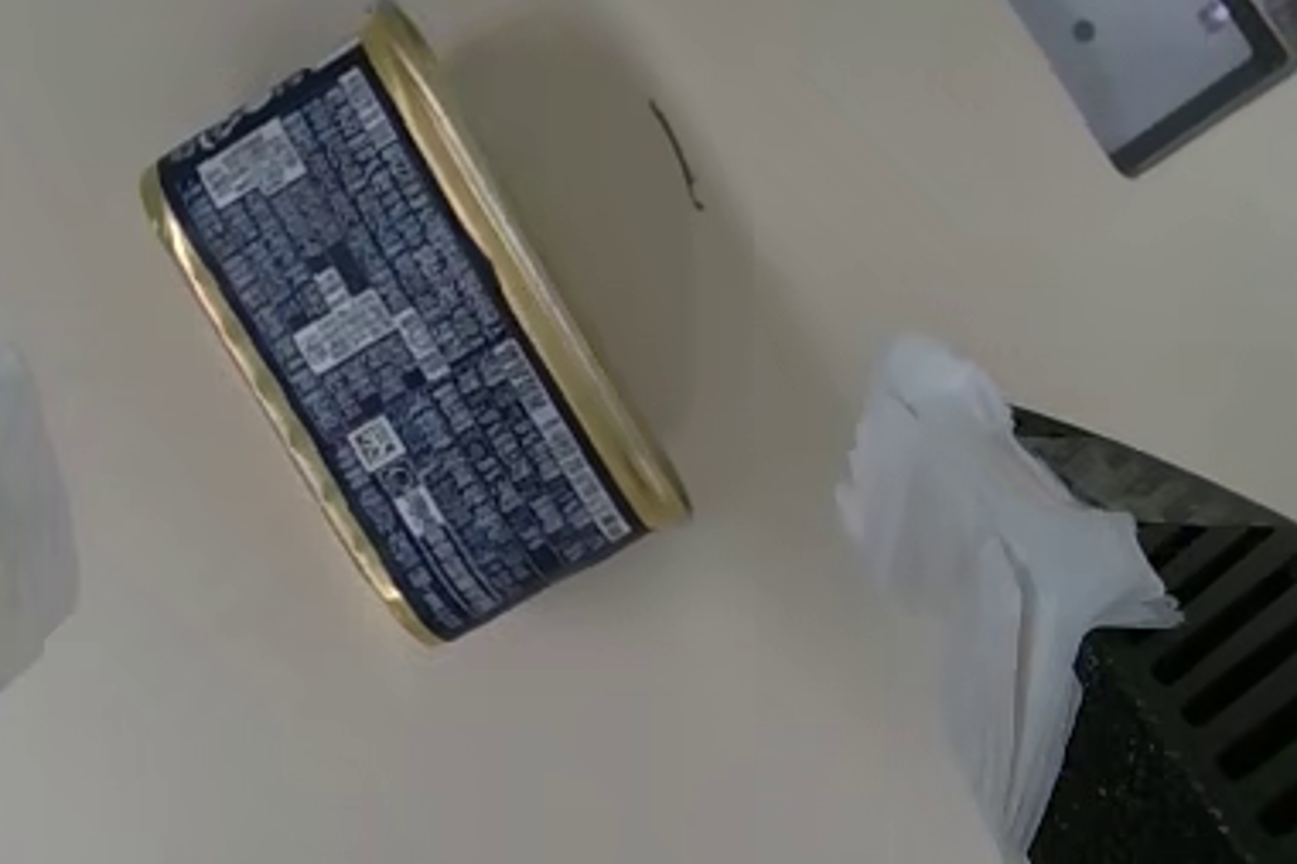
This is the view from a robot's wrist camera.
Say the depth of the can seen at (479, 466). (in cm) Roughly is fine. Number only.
21
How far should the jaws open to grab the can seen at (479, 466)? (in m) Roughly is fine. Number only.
0.05
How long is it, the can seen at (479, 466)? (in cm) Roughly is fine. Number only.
9
